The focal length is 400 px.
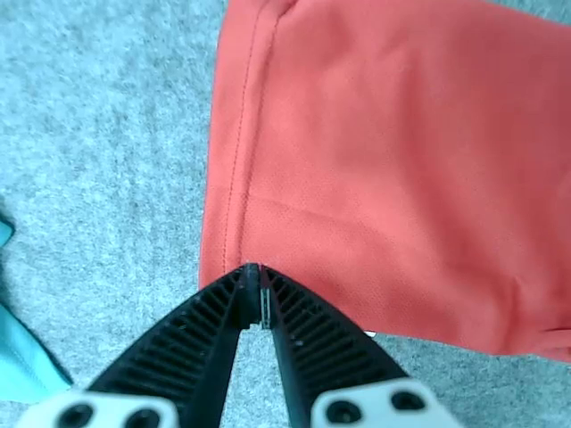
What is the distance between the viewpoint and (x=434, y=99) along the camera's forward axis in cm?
15.8

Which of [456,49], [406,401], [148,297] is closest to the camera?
[406,401]

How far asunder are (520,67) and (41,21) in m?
0.182

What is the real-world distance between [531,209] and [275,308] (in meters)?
0.127

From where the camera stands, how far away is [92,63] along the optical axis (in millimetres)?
159

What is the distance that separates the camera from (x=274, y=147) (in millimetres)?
165

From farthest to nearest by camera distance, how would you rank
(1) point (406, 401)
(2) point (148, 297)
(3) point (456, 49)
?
(2) point (148, 297) > (3) point (456, 49) > (1) point (406, 401)

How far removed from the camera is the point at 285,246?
0.177 metres

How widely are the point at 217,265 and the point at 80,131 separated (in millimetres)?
80

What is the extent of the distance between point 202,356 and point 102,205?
0.116 metres

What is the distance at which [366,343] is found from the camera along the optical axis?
9.1 cm

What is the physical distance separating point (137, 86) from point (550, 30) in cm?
15.9

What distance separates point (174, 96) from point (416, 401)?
0.137 m

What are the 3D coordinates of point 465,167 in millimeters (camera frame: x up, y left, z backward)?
(17, -78, -166)

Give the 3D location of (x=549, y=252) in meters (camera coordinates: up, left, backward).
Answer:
(-0.019, -0.118, -0.175)

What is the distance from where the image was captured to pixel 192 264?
192 millimetres

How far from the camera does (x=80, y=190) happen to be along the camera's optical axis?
180mm

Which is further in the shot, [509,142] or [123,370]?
[509,142]

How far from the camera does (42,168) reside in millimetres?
176

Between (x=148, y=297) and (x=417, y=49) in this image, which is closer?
(x=417, y=49)

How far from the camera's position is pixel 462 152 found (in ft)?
0.540

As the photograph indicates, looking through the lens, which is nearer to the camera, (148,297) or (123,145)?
(123,145)

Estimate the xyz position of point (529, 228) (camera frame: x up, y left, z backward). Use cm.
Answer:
(-0.8, -10.8, -17.3)
